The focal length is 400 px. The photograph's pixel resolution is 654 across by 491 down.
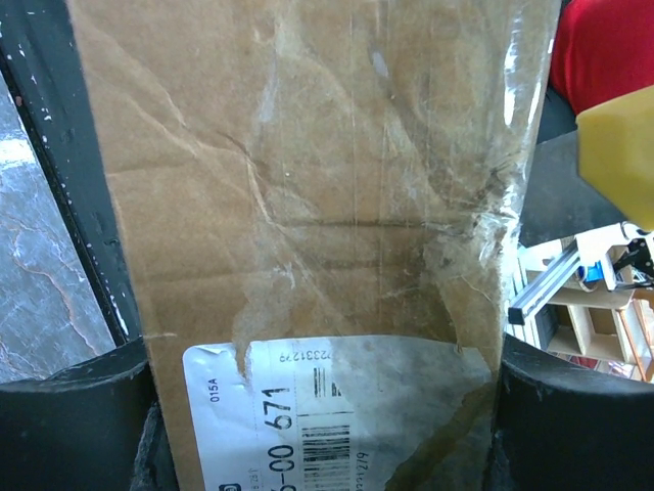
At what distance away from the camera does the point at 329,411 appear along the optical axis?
78mm

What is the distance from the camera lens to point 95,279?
286 millimetres

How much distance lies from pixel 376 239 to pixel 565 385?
0.037 metres

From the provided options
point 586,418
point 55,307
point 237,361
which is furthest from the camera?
point 55,307

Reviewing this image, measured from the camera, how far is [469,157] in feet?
0.217

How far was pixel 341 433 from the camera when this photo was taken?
79mm

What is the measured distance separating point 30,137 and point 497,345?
0.313 metres

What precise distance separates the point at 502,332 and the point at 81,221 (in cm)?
29.6

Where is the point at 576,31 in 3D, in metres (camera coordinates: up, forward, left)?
(0.363, 0.667, -0.411)

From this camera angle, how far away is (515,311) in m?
0.623

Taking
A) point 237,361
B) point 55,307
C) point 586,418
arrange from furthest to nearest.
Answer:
point 55,307 → point 237,361 → point 586,418

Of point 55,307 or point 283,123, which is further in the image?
point 55,307

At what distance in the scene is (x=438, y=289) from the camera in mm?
72

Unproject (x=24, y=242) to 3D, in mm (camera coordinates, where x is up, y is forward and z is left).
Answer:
(3, 261, 204)

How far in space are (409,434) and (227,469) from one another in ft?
0.125

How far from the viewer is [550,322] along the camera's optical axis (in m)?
2.283

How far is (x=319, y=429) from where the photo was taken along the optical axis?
0.259 ft

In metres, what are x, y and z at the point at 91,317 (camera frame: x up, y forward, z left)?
(-0.051, 0.284, 0.173)

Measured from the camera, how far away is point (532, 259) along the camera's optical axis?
2.298ft

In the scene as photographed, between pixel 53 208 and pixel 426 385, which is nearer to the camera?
pixel 426 385

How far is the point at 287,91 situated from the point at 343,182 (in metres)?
0.017
